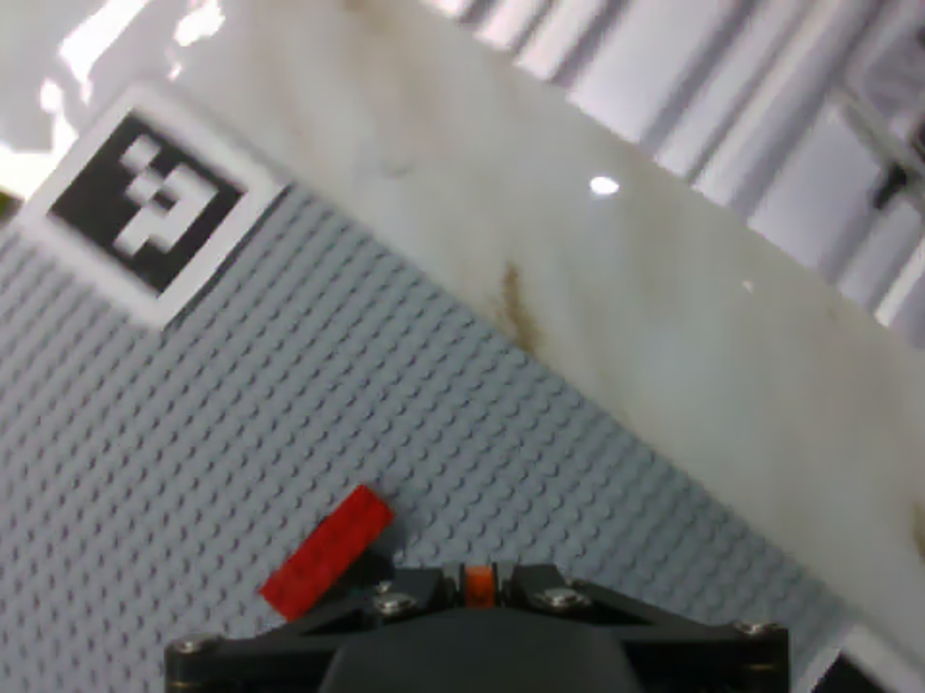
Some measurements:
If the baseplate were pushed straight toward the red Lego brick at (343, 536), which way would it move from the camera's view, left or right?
right
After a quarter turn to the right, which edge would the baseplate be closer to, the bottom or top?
top
